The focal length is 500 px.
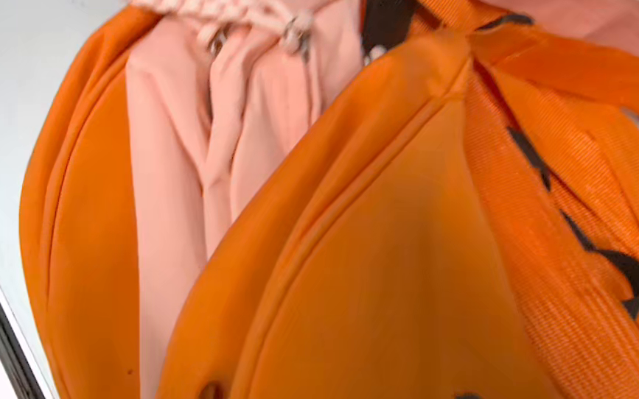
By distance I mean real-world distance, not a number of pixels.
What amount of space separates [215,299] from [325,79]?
0.10m

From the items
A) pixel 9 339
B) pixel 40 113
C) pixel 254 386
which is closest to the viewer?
pixel 254 386

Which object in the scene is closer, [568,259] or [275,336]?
[275,336]

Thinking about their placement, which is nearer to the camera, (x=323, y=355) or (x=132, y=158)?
(x=323, y=355)

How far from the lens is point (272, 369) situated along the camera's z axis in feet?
0.48

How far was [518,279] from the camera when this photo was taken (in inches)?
11.32

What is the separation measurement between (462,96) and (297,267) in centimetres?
10.8

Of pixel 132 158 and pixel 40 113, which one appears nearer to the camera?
pixel 132 158

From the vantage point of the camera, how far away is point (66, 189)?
0.18 meters

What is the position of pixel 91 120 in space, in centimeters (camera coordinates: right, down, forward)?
(-9.3, -3.0, 18.6)

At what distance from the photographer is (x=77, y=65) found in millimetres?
188

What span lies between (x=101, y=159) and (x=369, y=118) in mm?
105

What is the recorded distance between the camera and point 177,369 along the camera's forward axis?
13.8cm

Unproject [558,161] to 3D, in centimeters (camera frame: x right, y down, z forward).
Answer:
(12.6, -2.2, 31.2)

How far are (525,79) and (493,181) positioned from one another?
0.194 ft

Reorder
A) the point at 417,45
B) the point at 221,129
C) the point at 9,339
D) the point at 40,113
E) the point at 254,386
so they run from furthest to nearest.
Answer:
the point at 40,113, the point at 9,339, the point at 417,45, the point at 221,129, the point at 254,386

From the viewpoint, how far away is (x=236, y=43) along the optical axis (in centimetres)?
18.7

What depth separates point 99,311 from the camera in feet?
0.59

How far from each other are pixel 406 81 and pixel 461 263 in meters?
0.07

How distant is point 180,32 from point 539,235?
202mm

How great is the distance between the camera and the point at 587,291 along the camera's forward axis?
0.28m

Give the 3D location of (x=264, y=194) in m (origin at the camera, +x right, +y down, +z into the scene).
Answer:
(-0.019, -0.002, 0.162)

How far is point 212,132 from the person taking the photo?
0.18 m
